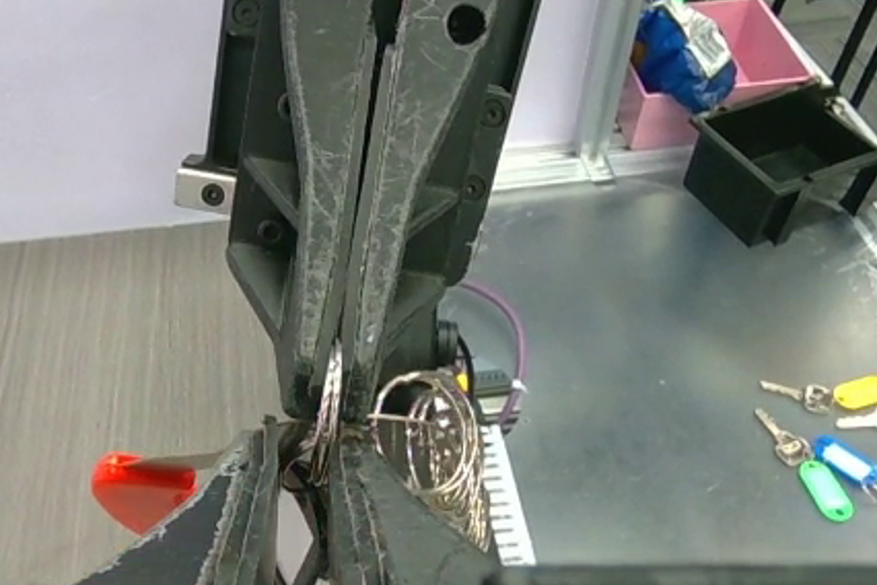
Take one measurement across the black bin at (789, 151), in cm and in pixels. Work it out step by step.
True size ≈ 13.0 cm
Edge pixels: (773, 95), (816, 222)
Apparent size = √((816 - 773)² + (222 - 95)²) = 134 px
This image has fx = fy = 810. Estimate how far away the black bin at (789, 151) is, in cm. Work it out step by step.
Depth = focal length · true size / apparent size = 810 · 13.0 / 134 = 78.6 cm
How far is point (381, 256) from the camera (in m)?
0.142
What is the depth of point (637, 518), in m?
0.592
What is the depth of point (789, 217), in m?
0.719
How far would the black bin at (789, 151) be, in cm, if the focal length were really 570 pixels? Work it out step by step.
Depth = focal length · true size / apparent size = 570 · 13.0 / 134 = 55.3 cm
